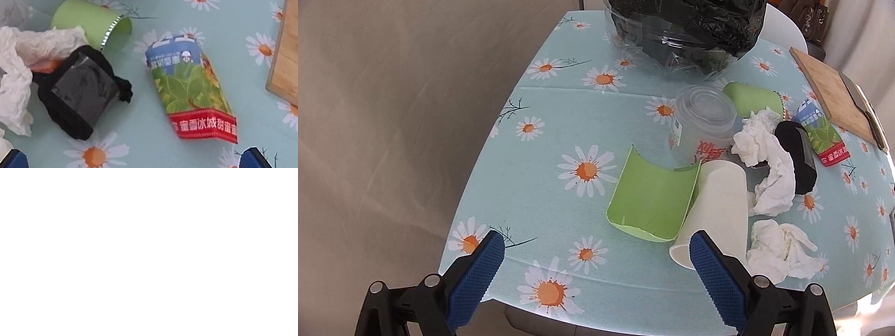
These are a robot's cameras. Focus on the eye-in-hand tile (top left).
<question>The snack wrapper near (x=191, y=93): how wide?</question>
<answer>6.5 centimetres</answer>
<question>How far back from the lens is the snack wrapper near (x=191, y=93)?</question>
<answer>25.7 centimetres</answer>
